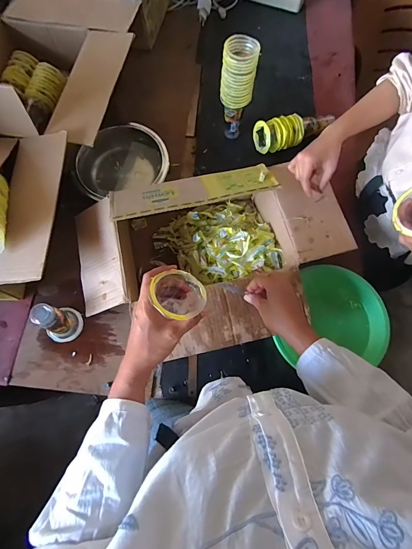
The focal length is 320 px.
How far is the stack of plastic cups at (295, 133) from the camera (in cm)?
82.1
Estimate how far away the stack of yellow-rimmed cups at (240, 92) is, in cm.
74.6
